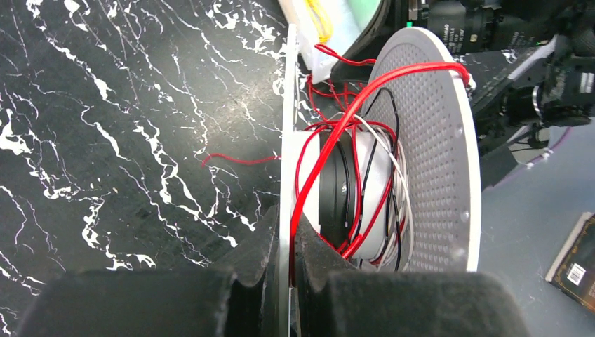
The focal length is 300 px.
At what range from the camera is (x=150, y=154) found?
40.4 cm

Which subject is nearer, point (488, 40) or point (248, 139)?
point (488, 40)

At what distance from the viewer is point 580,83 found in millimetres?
372

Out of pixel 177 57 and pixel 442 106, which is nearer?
pixel 442 106

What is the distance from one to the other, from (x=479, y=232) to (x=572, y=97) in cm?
41.9

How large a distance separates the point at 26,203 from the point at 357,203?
1.400ft

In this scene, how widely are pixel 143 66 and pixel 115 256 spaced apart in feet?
0.835

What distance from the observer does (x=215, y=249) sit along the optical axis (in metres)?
0.421

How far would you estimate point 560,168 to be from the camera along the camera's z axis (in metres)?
0.533

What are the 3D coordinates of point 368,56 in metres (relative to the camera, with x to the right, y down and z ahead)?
(0.081, -0.122, 0.320)

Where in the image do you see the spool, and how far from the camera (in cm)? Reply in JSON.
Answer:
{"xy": [438, 183], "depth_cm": 12.2}

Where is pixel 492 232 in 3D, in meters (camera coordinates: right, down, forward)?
(0.338, 0.103, 0.508)

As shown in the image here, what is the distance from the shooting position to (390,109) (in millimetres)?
179

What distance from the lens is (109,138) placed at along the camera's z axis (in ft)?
1.292

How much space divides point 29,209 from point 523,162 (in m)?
0.744

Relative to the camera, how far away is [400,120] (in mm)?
165

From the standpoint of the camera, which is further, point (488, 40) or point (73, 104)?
point (73, 104)

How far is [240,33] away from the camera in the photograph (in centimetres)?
42.4
